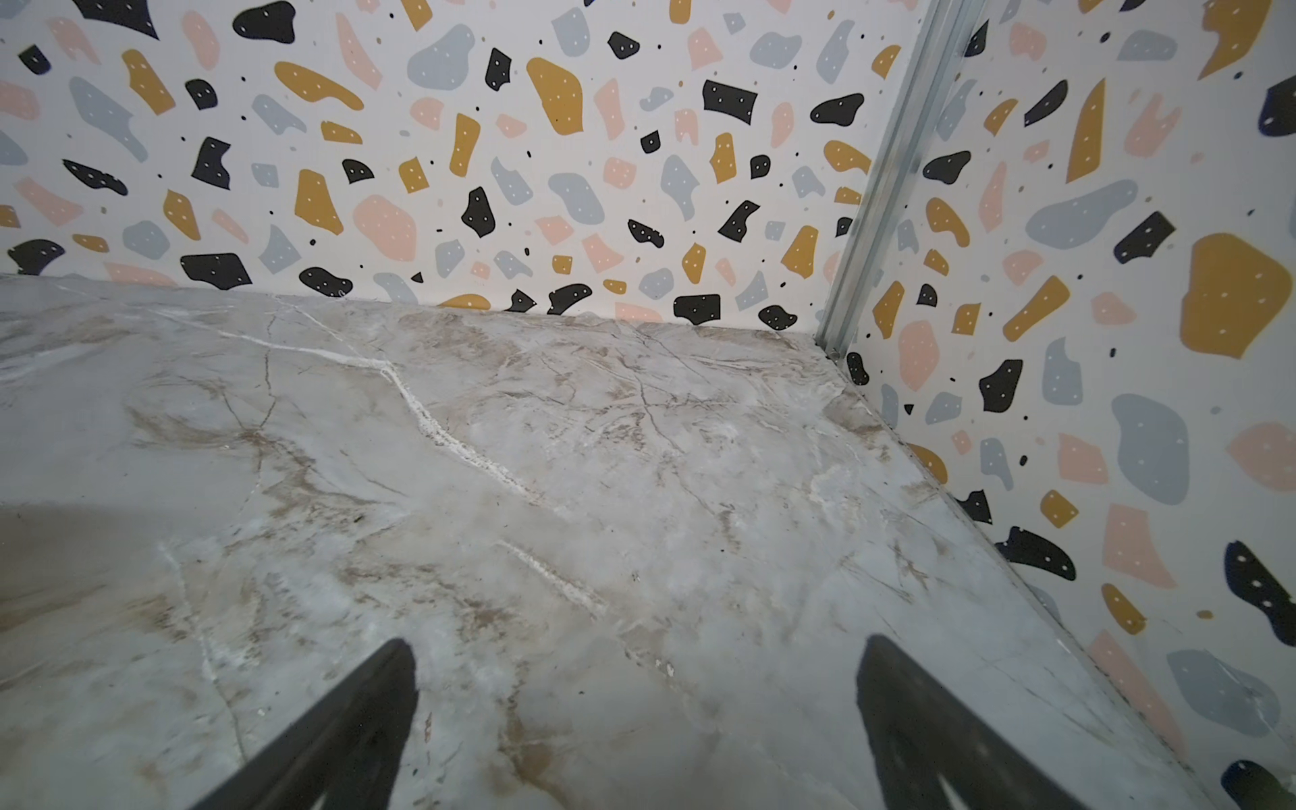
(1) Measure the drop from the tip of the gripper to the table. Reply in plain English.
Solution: The tips are 4.3 inches up.
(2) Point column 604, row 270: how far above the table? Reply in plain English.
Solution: Its height is 1.3 inches.
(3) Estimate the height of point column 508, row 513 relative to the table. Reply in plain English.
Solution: It's 0.0 inches up.
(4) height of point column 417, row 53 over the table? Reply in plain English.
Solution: Its height is 7.6 inches.
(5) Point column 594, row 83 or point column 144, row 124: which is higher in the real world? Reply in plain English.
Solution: It's point column 594, row 83.
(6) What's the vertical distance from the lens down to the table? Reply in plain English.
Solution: It's 8.0 inches up.
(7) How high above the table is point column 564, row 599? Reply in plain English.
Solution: It's 0.0 inches up.
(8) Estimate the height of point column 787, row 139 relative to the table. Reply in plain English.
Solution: Its height is 6.7 inches.
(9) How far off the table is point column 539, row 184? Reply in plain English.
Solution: It's 4.2 inches up.
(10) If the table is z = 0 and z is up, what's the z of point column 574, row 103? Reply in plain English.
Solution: Its height is 6.9 inches.
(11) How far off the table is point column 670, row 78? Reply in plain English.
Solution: Its height is 8.0 inches.
